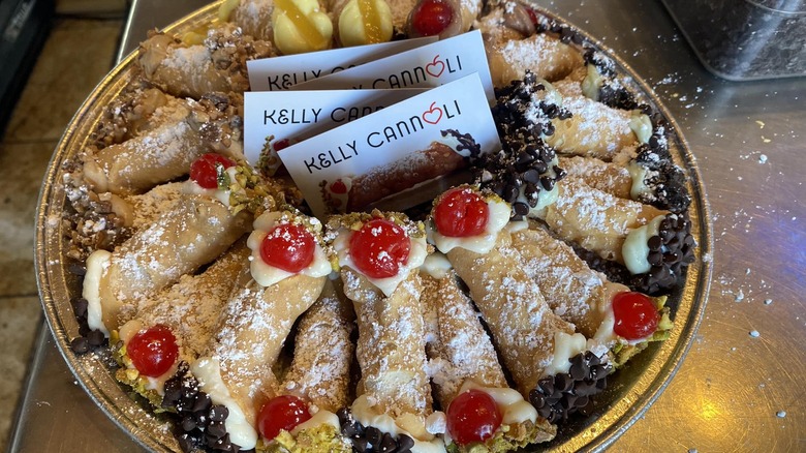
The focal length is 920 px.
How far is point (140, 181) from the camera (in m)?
0.410
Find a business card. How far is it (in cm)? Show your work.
Position in the image: (394, 150)
Opposite edges: (299, 187), (491, 115)
Size in pixels = √((491 − 299)² + (187 − 115)²) = 205 px
Physical size ≈ 8.7 cm
Distance = focal length × physical size / size in pixels = 920 × 8.7 / 205 = 39.0 cm
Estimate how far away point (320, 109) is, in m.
0.392
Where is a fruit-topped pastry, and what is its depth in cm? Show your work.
Position in the image: (385, 329)
Opposite edges: (373, 211), (398, 447)
Size in pixels = √((398 − 373)² + (447 − 211)²) = 237 px
Physical size ≈ 8.9 cm
Distance = focal length × physical size / size in pixels = 920 × 8.9 / 237 = 34.5 cm
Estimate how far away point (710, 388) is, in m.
0.406
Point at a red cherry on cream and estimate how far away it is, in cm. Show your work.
Position in the image: (379, 248)
Opposite edges: (355, 264), (405, 232)
Size in pixels = √((405 − 355)² + (264 − 232)²) = 59 px
Physical size ≈ 2.2 cm
Distance = focal length × physical size / size in pixels = 920 × 2.2 / 59 = 34.3 cm
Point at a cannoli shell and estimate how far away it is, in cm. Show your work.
Position in the image: (512, 310)
Opposite edges: (464, 248), (540, 374)
Size in pixels = √((540 − 464)² + (374 − 248)²) = 147 px
Physical size ≈ 5.7 cm
Distance = focal length × physical size / size in pixels = 920 × 5.7 / 147 = 35.7 cm
